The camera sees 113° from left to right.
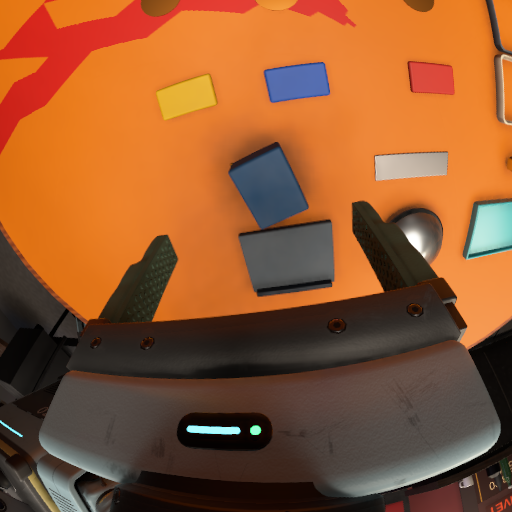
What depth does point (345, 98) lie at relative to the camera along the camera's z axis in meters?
0.212

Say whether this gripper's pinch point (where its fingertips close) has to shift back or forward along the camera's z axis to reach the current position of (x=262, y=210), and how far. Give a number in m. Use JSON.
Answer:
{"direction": "forward", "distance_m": 0.100}

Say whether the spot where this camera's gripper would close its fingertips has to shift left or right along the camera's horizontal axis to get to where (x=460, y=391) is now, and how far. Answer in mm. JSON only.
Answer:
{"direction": "right", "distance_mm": 38}

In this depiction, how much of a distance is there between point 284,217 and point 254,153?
0.071 meters

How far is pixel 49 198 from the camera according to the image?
28.5cm

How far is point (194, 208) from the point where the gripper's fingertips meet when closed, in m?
0.162

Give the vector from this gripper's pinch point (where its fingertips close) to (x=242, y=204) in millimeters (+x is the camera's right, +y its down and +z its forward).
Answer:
(-17, -43, 134)

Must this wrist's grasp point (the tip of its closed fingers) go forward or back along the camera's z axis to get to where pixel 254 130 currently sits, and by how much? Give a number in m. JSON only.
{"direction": "forward", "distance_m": 0.086}

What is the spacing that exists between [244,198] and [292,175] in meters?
0.051

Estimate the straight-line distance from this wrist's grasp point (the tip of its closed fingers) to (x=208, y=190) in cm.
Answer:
14.9

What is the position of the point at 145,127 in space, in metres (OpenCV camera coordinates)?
(-0.118, -0.138, 0.237)

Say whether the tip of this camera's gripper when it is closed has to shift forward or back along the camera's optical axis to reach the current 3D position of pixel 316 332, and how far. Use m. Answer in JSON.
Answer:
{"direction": "back", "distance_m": 0.094}

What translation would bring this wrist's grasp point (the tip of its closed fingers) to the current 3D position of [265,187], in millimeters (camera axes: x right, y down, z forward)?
(7, -50, 87)

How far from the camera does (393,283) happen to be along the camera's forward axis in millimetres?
92

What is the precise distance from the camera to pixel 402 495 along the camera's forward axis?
151.6 centimetres

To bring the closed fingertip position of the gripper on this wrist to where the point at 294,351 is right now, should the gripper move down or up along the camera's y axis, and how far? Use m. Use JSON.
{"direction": "down", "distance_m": 0.036}

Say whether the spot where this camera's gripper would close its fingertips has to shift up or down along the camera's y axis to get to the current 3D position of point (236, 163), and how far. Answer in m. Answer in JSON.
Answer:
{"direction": "up", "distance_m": 0.077}

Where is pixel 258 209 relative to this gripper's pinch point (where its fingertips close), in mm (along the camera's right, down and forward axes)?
(1, -31, 100)

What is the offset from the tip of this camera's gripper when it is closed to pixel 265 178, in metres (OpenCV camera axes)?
(0.007, -0.058, 0.082)

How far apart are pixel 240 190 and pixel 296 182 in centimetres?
5.4
